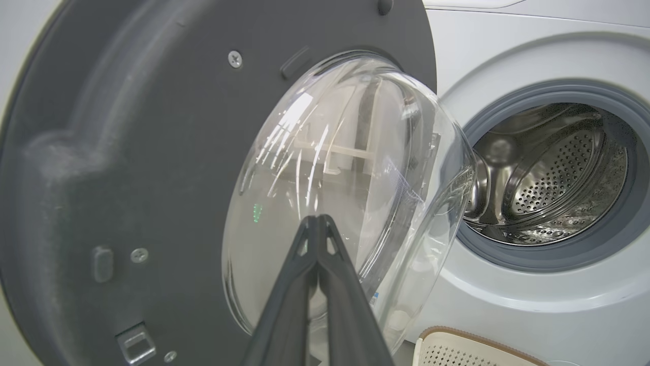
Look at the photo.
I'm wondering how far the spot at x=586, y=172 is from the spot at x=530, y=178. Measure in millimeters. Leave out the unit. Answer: 119
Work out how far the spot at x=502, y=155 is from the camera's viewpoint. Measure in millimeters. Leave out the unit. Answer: 658
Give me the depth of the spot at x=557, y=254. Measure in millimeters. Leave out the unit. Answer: 428
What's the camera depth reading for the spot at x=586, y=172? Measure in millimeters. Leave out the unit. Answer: 594
